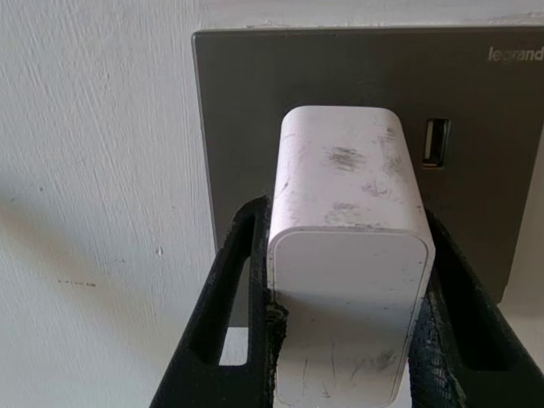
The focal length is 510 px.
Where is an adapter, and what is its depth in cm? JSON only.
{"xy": [348, 262], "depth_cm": 8.9}
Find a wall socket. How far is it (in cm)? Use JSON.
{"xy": [492, 185], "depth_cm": 12.9}
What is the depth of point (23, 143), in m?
0.140
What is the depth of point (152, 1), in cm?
12.0
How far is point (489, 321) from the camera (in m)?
0.086
